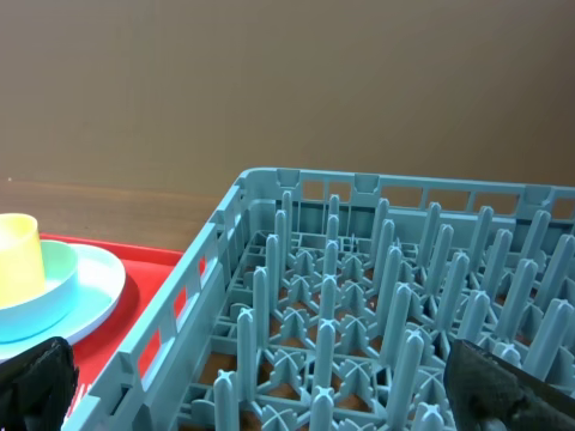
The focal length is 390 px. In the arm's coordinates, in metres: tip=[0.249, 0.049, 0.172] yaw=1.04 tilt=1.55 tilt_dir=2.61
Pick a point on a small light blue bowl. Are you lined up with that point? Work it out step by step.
Small light blue bowl: at (7, 323)
Where the gripper would land if lowered vertically: below the image
Gap right in the image ≈ -0.207 m
Gap up in the image ≈ 0.177 m
Image right, in the arm's axes = (cos(yaw), sin(yaw)) = (cos(1.04), sin(1.04)) = (0.506, 0.862)
Image up, in the arm's axes = (-sin(yaw), cos(yaw)) = (-0.862, 0.506)
Move = gap right · image right + gap up · image up = -0.207 · (0.506, 0.862) + 0.177 · (-0.862, 0.506) = (-0.257, -0.089) m
Target = tip + move = (0.249, 0.049) + (-0.257, -0.089) = (-0.008, -0.040) m
Distance to move = √((-0.257)² + (-0.089)²) = 0.272 m
Lined up (within 0.02 m)? 0.272 ≥ 0.02, so no
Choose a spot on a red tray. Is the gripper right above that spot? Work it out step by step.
Red tray: at (149, 262)
Where the gripper would land if lowered vertically: below the image
Gap right in the image ≈ -0.133 m
Gap up in the image ≈ 0.328 m
Image right, in the arm's axes = (cos(yaw), sin(yaw)) = (cos(1.04), sin(1.04)) = (0.506, 0.862)
Image up, in the arm's axes = (-sin(yaw), cos(yaw)) = (-0.862, 0.506)
Move = gap right · image right + gap up · image up = -0.133 · (0.506, 0.862) + 0.328 · (-0.862, 0.506) = (-0.350, 0.051) m
Target = tip + move = (0.249, 0.049) + (-0.350, 0.051) = (-0.101, 0.100) m
Distance to move = √((-0.350)² + 0.051²) = 0.354 m
Lined up (within 0.02 m)? 0.354 ≥ 0.02, so no
